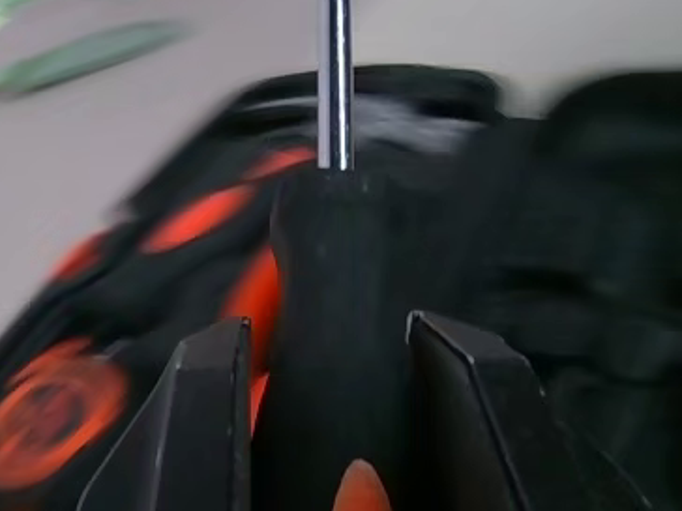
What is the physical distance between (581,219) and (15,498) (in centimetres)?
19.5

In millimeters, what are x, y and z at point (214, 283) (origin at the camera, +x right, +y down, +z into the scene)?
(-44, 10, 253)

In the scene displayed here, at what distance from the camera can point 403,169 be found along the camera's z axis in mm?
283

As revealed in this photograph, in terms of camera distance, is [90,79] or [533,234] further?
[90,79]

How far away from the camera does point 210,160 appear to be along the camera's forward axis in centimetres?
31.6

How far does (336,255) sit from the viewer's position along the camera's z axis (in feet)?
0.321

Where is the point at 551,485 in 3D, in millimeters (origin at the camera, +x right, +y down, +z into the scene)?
(18, 20, 63)

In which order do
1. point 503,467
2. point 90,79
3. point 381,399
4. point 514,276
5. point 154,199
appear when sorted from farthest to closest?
1. point 90,79
2. point 154,199
3. point 514,276
4. point 381,399
5. point 503,467

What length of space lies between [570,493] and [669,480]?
130 millimetres

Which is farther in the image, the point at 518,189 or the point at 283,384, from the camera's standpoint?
the point at 518,189

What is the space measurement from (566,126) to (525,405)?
8.85 inches

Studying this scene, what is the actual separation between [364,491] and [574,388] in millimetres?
135

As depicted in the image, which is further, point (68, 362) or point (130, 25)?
point (130, 25)

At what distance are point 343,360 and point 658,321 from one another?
0.483ft

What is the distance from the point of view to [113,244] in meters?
0.277

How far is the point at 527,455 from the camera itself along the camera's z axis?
6.5 cm

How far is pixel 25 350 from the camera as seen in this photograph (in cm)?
24.8

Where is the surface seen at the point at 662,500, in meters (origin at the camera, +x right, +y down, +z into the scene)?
(0.074, 0.057, 0.173)

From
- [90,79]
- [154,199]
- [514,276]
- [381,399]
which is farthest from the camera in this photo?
[90,79]

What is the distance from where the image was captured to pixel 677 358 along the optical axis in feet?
0.645

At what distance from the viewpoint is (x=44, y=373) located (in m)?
0.234

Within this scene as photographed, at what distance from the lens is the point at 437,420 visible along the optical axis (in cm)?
8.1

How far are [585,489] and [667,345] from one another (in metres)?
0.151
